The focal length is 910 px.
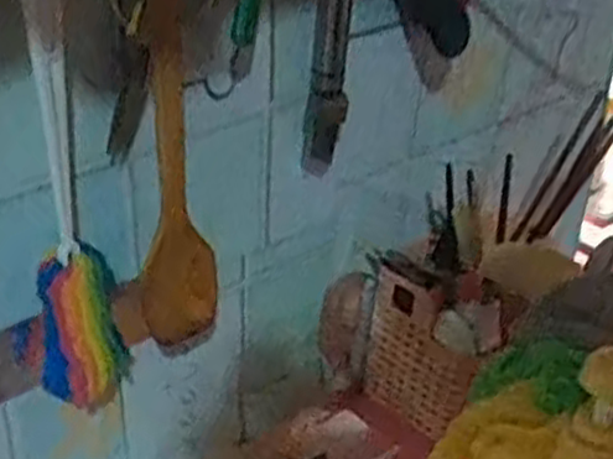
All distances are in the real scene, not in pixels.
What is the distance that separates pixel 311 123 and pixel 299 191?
0.185ft

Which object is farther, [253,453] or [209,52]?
[253,453]

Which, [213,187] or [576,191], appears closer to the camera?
[213,187]

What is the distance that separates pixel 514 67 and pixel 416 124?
16.6 centimetres

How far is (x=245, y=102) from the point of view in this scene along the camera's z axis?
55.0cm

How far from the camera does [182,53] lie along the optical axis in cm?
48.3

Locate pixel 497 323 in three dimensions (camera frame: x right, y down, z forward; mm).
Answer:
(133, 67, 661)

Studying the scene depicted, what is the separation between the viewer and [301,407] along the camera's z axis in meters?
0.713

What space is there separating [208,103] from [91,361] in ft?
0.532

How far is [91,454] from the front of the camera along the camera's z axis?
0.555 m

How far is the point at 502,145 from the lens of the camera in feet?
2.588

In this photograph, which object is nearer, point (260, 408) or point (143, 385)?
point (143, 385)

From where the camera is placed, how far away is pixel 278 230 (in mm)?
620

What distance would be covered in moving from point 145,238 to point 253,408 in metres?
0.209

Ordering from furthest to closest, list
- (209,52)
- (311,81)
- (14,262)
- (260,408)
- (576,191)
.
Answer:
(576,191) → (260,408) → (311,81) → (209,52) → (14,262)

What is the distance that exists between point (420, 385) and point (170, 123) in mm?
333

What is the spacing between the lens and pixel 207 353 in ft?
2.012

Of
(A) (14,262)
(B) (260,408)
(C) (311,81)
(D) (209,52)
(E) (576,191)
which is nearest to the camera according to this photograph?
(A) (14,262)

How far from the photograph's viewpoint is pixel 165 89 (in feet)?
1.572

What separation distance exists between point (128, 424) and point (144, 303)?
0.098 m

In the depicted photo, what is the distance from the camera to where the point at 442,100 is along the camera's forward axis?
710mm

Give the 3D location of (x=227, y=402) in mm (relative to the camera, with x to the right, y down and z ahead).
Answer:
(-57, 124, 642)

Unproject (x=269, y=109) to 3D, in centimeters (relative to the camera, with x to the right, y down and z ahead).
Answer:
(-2.4, -7.3, 56.3)
